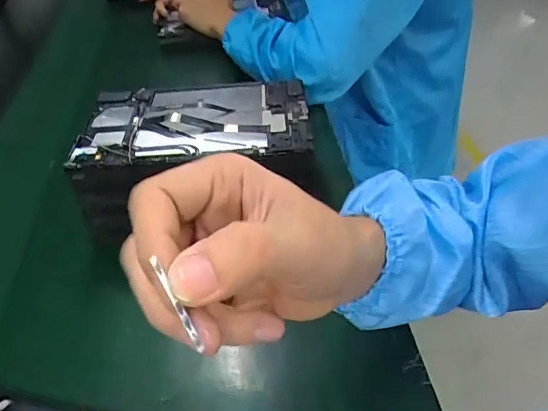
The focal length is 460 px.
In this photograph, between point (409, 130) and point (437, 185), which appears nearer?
point (437, 185)

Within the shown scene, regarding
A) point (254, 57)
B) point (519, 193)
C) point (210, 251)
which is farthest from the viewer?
point (254, 57)

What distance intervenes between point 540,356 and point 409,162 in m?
0.456

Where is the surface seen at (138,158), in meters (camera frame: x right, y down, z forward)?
(-0.131, -0.045, 0.449)

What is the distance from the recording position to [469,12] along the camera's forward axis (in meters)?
0.791

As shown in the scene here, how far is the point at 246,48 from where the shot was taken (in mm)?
729

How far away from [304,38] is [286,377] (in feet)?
1.467

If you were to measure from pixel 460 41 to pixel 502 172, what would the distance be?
1.767 ft

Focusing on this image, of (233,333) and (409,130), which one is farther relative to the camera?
(409,130)

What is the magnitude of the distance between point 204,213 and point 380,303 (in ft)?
0.457

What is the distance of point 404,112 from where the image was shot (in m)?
0.851

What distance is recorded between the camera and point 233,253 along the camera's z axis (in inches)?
6.18

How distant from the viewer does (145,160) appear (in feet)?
1.466

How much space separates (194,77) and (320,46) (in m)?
0.361

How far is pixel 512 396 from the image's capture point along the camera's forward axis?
91.9 cm

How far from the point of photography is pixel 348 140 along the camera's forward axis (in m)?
0.877

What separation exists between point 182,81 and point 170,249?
0.855m

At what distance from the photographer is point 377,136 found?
0.880 metres

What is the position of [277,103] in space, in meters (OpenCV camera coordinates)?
(0.004, -0.111, 0.504)

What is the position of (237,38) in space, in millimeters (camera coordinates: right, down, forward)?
(-59, -271, 751)

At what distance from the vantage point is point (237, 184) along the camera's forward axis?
202 mm

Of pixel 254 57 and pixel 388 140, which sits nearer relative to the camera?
pixel 254 57

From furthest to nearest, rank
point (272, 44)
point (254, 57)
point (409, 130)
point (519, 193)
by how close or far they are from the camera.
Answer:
point (409, 130) → point (254, 57) → point (272, 44) → point (519, 193)
